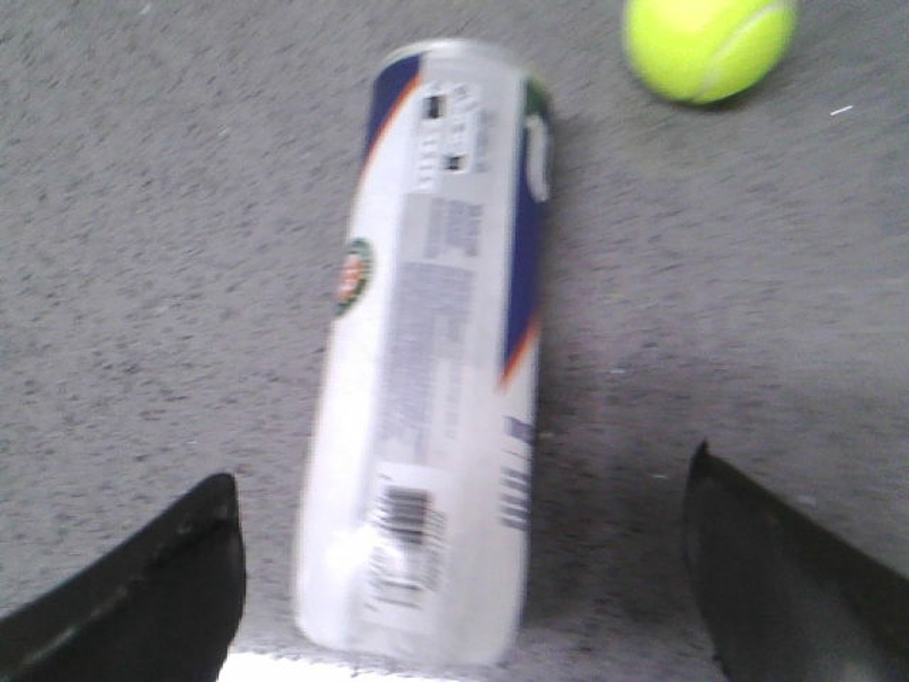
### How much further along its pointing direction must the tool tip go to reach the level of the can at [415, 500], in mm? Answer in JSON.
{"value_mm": 76}

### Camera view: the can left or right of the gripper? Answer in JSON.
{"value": "left"}

